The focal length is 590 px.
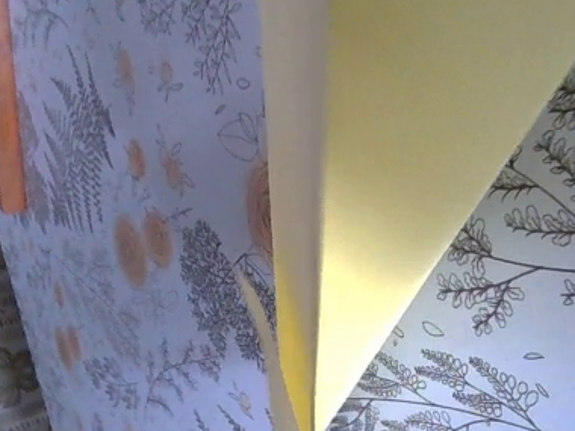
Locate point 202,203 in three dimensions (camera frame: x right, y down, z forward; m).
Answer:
(-0.035, -0.005, 0.245)

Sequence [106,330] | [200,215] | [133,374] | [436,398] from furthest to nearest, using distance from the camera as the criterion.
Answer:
[106,330]
[133,374]
[200,215]
[436,398]

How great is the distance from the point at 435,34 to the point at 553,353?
0.245 feet

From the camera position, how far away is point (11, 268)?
59.7 centimetres

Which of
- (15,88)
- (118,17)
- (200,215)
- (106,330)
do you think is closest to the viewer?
(200,215)

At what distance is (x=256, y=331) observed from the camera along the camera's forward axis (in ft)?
0.75

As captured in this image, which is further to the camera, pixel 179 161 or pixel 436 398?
pixel 179 161

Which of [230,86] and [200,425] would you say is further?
[200,425]

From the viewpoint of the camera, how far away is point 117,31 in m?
0.28

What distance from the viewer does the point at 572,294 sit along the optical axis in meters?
0.12

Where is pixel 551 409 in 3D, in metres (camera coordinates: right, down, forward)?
(0.060, 0.044, 0.129)

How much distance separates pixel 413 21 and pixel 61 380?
0.51 meters

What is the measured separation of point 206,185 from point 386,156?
0.470 ft

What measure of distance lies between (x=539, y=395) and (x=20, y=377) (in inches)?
25.75

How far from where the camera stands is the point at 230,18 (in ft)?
0.67

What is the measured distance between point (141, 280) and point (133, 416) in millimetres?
114

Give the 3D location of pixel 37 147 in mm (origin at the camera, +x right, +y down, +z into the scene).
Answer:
(-178, -48, 429)

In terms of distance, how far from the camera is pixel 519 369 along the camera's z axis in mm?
134

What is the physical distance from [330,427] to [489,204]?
0.10 metres

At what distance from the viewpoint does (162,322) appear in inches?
11.93

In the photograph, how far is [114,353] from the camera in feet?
1.25

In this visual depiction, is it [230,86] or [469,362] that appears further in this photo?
[230,86]

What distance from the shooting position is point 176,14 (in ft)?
0.76
